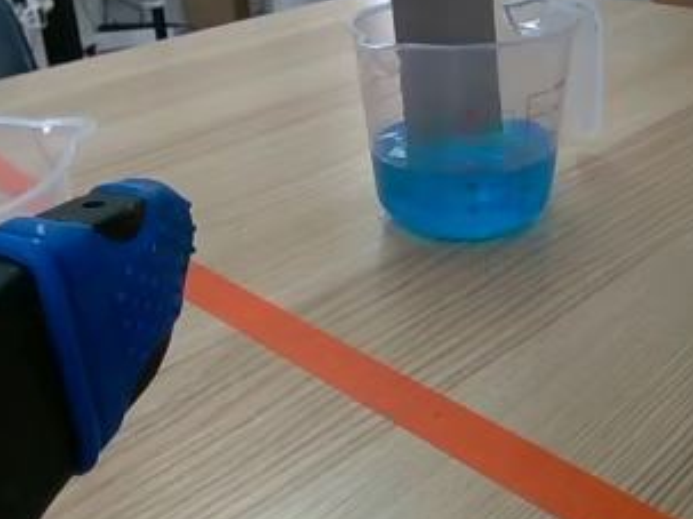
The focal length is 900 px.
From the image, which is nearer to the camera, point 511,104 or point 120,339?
point 120,339

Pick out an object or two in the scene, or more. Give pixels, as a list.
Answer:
- beaker (474,117)

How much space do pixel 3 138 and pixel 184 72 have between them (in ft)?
1.247

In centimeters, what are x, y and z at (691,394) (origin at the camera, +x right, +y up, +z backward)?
(10.7, -4.2, -27.2)

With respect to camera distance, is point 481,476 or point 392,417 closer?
point 481,476

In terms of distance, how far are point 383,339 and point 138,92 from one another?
34.5 centimetres

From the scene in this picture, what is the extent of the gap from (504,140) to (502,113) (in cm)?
1.2

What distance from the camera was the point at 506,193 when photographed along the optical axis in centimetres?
36.0

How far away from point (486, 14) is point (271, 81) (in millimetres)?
268

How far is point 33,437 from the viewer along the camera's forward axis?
9.6cm

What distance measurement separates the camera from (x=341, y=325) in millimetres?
322

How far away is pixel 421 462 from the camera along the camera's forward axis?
0.832 feet

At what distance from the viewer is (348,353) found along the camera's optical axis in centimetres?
30.5

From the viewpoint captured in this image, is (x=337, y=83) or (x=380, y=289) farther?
(x=337, y=83)

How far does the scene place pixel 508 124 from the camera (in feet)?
1.129

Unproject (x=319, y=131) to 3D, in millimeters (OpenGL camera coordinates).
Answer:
(-15, 73, -510)

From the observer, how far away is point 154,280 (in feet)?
0.377

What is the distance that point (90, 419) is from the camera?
0.104 metres
